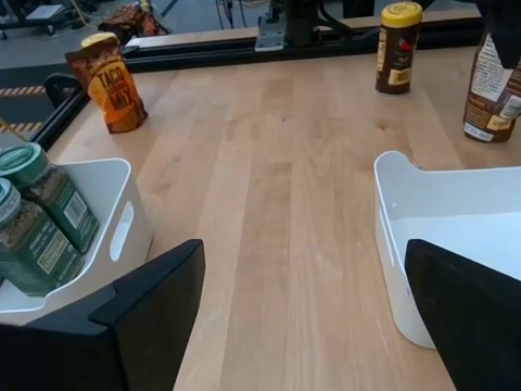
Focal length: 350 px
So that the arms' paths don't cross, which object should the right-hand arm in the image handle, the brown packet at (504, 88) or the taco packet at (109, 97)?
the brown packet
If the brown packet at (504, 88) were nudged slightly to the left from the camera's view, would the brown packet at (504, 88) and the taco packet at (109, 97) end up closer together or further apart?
closer together
